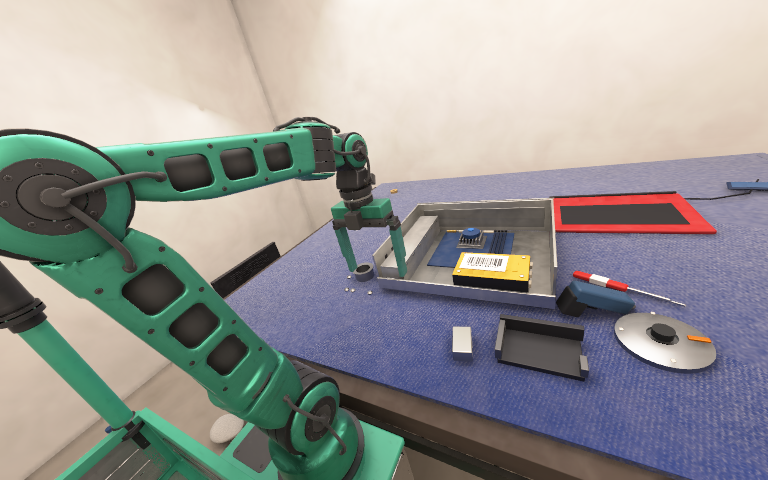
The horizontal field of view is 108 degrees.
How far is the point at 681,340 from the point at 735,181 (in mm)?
1168

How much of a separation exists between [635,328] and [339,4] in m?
2.665

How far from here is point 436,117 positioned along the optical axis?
2240mm

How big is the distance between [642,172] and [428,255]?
1.327 metres

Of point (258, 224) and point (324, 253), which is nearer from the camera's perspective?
point (324, 253)

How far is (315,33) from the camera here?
92.01 inches

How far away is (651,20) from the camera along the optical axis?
152.2 centimetres

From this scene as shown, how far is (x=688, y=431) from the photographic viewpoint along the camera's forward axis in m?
0.507

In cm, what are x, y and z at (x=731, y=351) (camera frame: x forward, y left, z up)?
(61.3, -75.5, -24.2)

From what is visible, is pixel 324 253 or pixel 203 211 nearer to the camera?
pixel 324 253

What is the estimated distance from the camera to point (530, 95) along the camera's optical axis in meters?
1.909

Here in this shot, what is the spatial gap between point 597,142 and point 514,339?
1.807 m

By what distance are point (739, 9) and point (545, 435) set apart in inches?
88.19

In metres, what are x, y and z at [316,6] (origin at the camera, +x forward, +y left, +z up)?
(2.232, 0.534, 1.847)

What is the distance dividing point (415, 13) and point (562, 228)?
1806 mm

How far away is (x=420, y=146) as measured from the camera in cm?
241.0

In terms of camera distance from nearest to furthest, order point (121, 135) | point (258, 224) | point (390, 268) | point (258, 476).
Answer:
point (258, 476), point (390, 268), point (121, 135), point (258, 224)

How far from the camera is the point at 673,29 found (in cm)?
150.4

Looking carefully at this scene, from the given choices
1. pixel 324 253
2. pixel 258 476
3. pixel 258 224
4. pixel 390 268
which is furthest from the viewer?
pixel 258 224

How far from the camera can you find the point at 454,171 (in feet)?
7.828

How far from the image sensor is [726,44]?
1452mm

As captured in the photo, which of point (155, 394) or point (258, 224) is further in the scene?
point (258, 224)

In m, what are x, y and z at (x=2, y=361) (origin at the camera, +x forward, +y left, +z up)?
(1.495, 2.022, -0.644)
